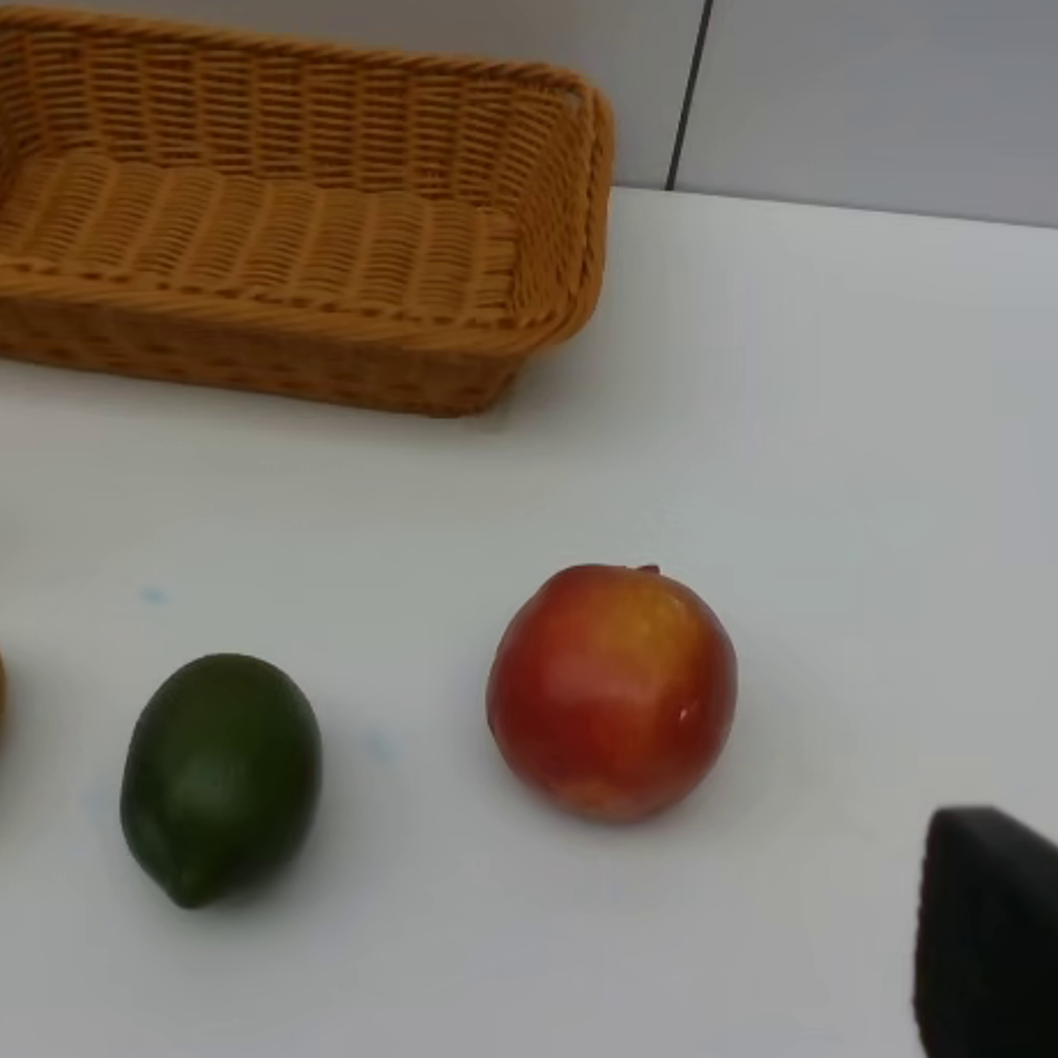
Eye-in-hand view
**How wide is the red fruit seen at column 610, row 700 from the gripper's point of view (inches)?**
2.8 inches.

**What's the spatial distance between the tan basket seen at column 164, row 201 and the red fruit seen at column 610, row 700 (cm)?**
36.2 centimetres.

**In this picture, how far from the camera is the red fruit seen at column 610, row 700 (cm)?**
40.1 centimetres.

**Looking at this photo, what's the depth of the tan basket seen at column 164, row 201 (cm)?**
64.7 centimetres.

